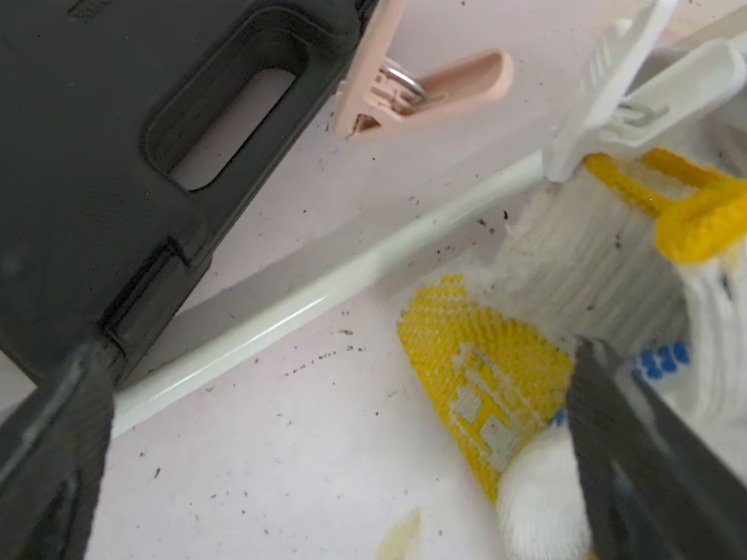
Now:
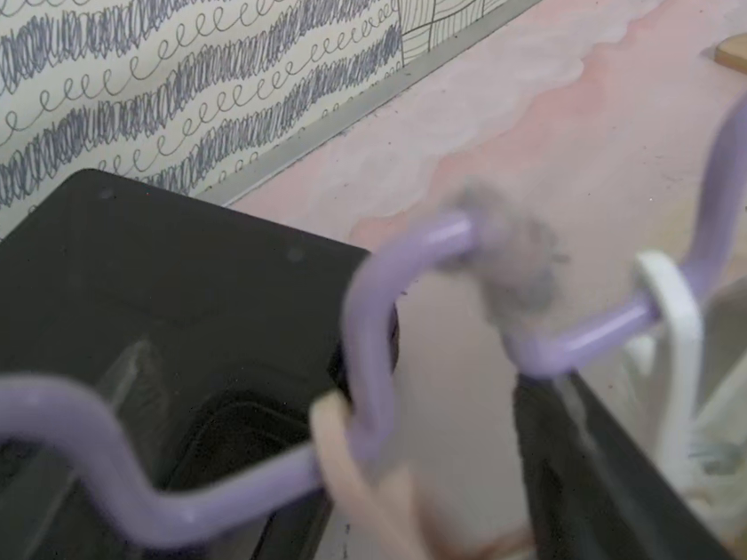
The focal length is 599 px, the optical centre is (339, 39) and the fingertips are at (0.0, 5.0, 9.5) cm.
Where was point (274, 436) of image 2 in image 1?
[302, 39]
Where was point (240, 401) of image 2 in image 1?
[283, 6]
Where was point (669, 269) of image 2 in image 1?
out of view
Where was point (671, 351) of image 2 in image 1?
[649, 15]
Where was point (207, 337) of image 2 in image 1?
out of view
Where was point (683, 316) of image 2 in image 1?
out of view
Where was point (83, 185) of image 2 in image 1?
out of view
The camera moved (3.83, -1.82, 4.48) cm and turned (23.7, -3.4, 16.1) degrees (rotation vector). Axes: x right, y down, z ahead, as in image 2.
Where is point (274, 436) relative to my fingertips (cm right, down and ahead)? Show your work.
In image 1: (302, 39)
Lens distortion: small, but non-square pixels can throw off triangulation
Depth ≈ 21.3 cm
Right of the camera ≈ -2.3 cm
Down from the camera ≈ 13.3 cm
Offset = (right, down, depth) - fingertips = (-2.3, 13.3, 21.3) - (0.0, 5.0, 9.5) = (-2.3, 8.3, 11.8) cm
Would the fingertips close on that exact spot? no
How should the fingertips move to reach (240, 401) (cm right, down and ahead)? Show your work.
In image 1: (283, 6)
Lens distortion: small, but non-square pixels can throw off triangulation
Depth ≈ 21.3 cm
Right of the camera ≈ -3.5 cm
Down from the camera ≈ 12.1 cm
Offset = (right, down, depth) - fingertips = (-3.5, 12.1, 21.3) - (0.0, 5.0, 9.5) = (-3.5, 7.1, 11.8) cm
Would the fingertips close on that exact spot? no
